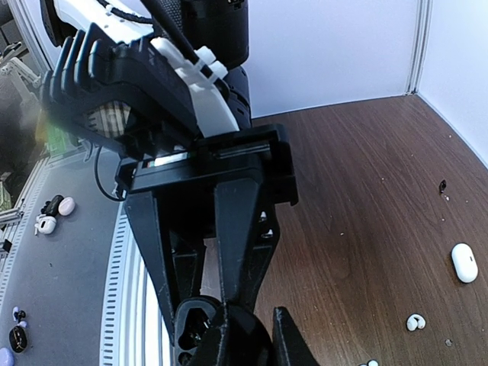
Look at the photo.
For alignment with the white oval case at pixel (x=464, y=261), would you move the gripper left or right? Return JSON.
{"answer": "right"}

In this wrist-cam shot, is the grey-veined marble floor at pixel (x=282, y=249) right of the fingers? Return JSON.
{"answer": null}

